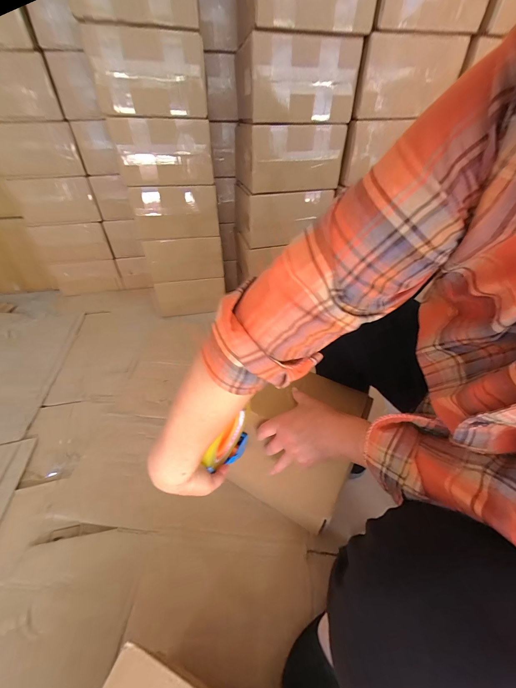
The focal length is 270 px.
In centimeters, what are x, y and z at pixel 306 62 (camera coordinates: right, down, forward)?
(11.4, -66.6, 64.6)

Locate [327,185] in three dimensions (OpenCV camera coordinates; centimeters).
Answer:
(20.5, -46.9, 80.7)

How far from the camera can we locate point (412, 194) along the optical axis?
0.503ft

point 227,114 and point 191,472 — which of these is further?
point 227,114

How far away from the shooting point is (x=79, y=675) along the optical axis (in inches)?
15.86

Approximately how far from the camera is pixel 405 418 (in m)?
0.299

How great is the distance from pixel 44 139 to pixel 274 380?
3.927 feet

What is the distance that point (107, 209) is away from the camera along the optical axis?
104.1 centimetres

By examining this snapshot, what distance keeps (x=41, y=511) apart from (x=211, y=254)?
2.737 ft

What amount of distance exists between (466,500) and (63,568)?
646 millimetres

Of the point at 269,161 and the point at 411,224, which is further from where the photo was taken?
the point at 269,161

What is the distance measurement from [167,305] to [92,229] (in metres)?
0.428

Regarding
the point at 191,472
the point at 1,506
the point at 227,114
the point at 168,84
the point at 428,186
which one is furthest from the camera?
the point at 227,114

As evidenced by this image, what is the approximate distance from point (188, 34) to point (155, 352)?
83.9 cm

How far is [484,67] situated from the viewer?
0.143 meters

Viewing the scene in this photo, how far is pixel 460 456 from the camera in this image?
25.7 centimetres

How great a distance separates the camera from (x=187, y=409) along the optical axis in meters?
0.261

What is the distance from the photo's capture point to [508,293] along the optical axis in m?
0.169

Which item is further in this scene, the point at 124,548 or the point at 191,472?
the point at 124,548

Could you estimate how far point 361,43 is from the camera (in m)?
0.660

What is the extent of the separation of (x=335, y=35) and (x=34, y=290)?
1431 millimetres

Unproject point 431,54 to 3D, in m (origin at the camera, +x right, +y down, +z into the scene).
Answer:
(0.437, -0.730, 0.689)

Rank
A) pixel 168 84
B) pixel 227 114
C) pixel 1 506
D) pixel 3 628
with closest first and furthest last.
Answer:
pixel 3 628
pixel 1 506
pixel 168 84
pixel 227 114
